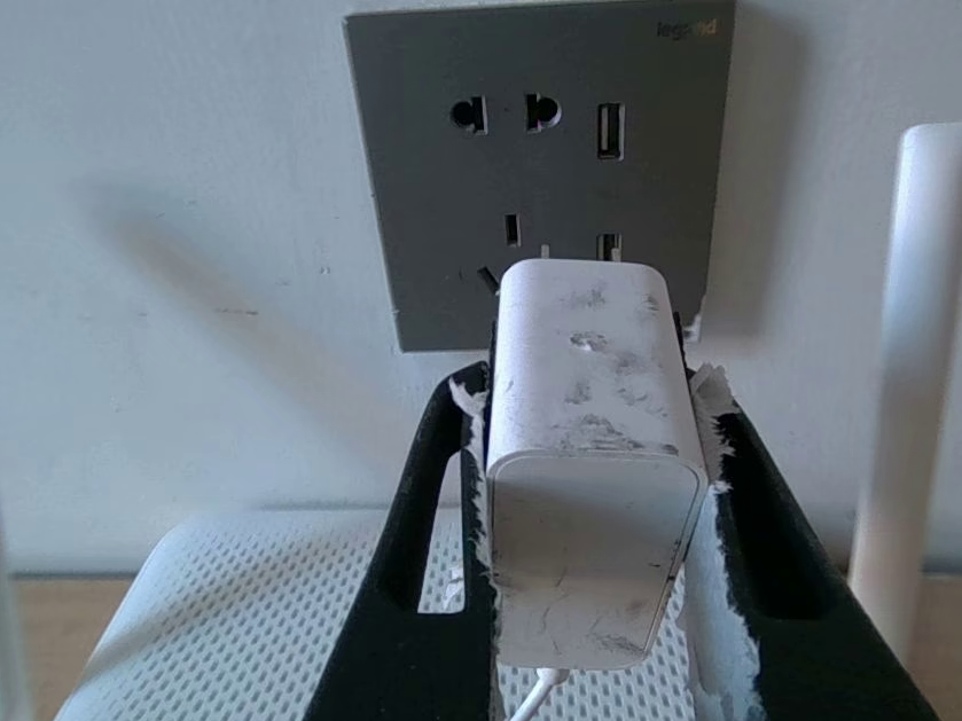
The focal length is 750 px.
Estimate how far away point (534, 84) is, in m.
0.19
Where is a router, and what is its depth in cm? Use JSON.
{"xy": [214, 643], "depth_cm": 23.4}
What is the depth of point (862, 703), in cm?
7.4
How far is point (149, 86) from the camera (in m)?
0.20
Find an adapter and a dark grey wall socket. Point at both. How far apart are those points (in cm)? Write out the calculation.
Adapter: at (594, 538), depth: about 10.7 cm
Dark grey wall socket: at (455, 229), depth: about 20.8 cm
Difference in the image plane: about 7.6 cm
Depth difference = 20.8 - 10.7 = 10.1 cm
Total distance = sqrt(difference in the image plane^2 + depth difference^2) = sqrt(7.6^2 + 10.1^2) = 12.6 cm
